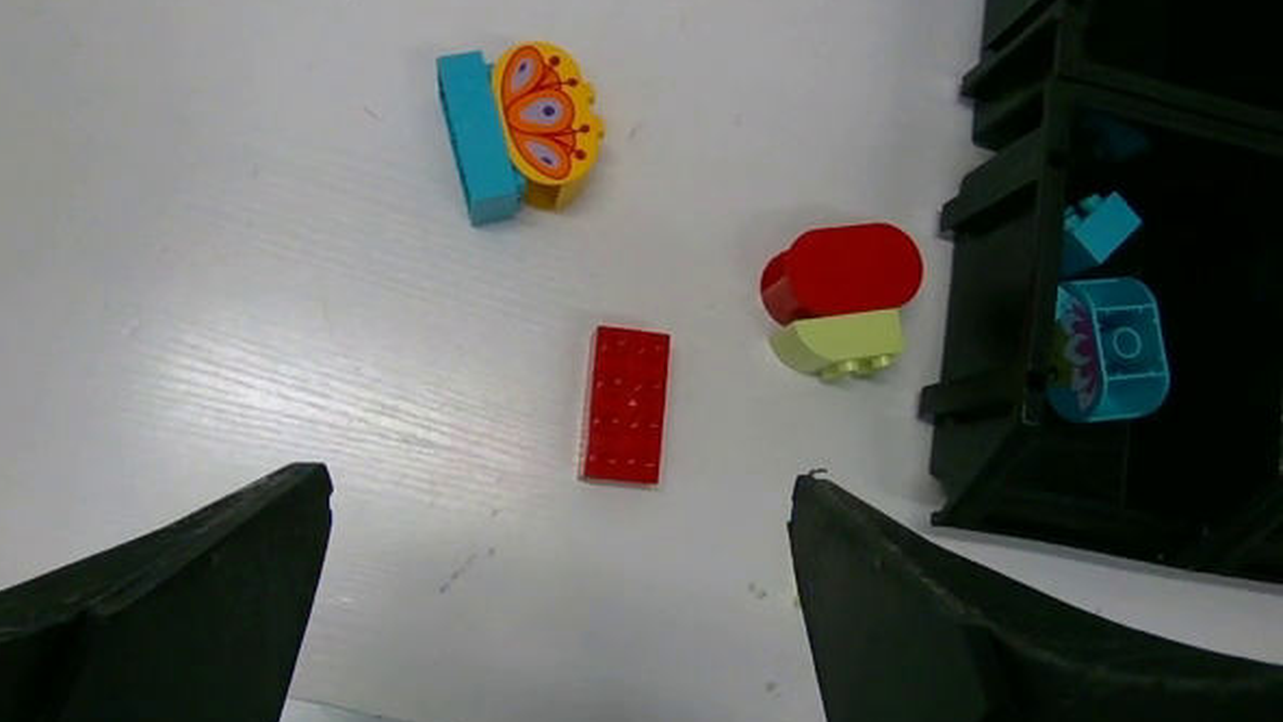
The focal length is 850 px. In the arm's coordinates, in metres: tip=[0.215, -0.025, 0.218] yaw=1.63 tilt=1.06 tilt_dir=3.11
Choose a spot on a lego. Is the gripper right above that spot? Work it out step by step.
Lego: pixel (625, 397)
Where the gripper would land: (495, 518)
Gap right in the picture ≈ 0.051 m
Gap up in the picture ≈ 0.049 m
Picture right, in the arm's axes = (cos(yaw), sin(yaw)) = (cos(1.63), sin(1.63)) = (-0.059, 0.998)
Picture up, in the arm's axes = (-sin(yaw), cos(yaw)) = (-0.998, -0.059)
Move = gap right · picture right + gap up · picture up = 0.051 · (-0.059, 0.998) + 0.049 · (-0.998, -0.059) = (-0.052, 0.048) m
Target = tip + move = (0.215, -0.025) + (-0.052, 0.048) = (0.163, 0.023) m
Length of the move = √((-0.052)² + 0.048²) = 0.071 m
Lined up (within 0.02 m)? 0.071 ≥ 0.02, so no
